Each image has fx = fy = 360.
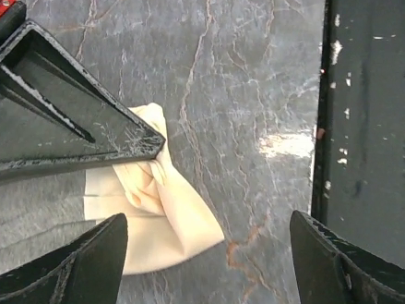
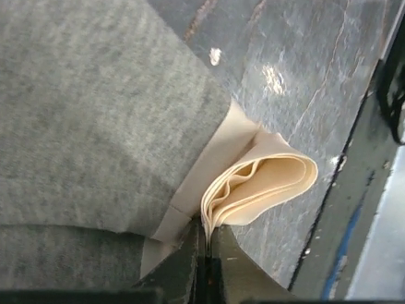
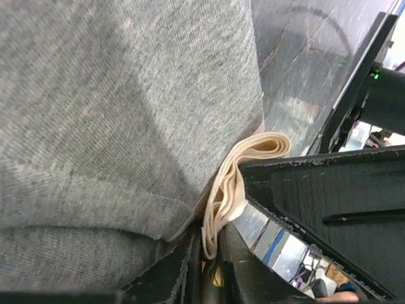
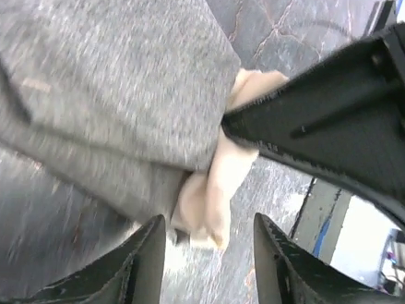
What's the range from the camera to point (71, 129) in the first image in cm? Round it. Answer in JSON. {"result_cm": 17}
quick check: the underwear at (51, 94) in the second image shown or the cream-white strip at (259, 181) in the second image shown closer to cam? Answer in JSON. {"result": "underwear"}
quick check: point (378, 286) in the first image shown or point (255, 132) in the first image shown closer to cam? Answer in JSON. {"result": "point (378, 286) in the first image shown"}
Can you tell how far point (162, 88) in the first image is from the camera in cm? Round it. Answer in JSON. {"result_cm": 21}
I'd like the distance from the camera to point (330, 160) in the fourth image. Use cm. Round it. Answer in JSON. {"result_cm": 15}
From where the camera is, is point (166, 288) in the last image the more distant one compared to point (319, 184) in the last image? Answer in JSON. {"result": false}
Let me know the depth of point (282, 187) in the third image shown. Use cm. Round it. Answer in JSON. {"result_cm": 13}
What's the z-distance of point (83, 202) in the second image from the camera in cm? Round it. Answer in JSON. {"result_cm": 11}
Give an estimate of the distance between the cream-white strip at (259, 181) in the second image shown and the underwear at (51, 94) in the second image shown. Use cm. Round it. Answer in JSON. {"result_cm": 8}
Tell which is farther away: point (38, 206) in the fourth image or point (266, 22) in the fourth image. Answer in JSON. {"result": "point (266, 22) in the fourth image"}
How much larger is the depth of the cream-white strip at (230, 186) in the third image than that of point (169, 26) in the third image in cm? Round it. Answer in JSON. {"result_cm": 5}
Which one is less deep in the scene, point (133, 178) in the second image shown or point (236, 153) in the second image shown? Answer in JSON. {"result": "point (133, 178) in the second image shown"}
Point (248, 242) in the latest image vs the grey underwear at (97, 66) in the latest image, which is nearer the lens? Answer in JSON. {"result": "grey underwear at (97, 66) in the latest image"}
